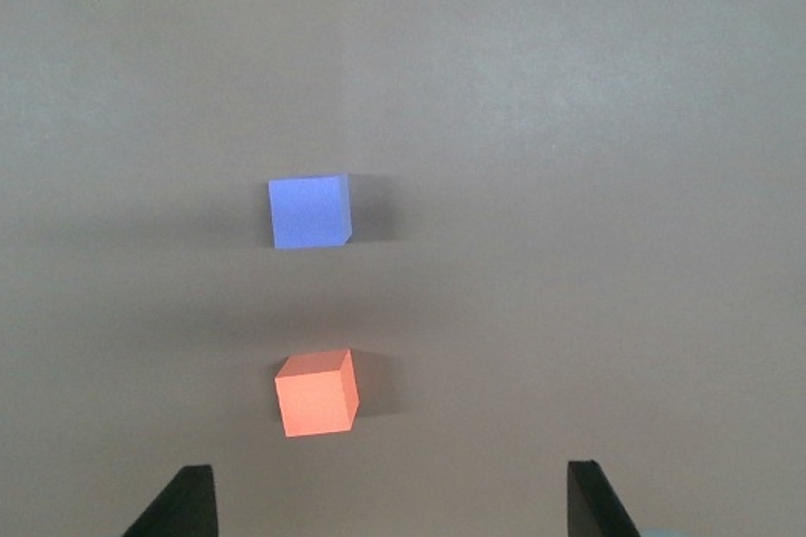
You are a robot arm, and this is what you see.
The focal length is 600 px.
In this image, is the blue block at pixel x=309, y=207 less than 35 inches from the tips of the fingers?
yep
Side offset from my fingertips to the orange block at pixel x=315, y=383?
Just about 3.6 inches left.
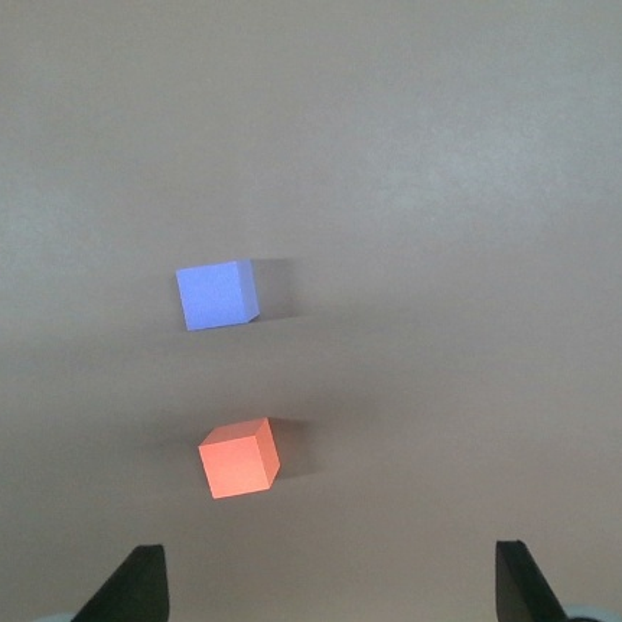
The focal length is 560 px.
In this image, is the orange block at pixel x=238, y=453 less than 9 inches from the tips of the fingers?
nope
Side offset from my fingertips to the blue block at pixel x=215, y=292?
Just about 5.2 inches left.
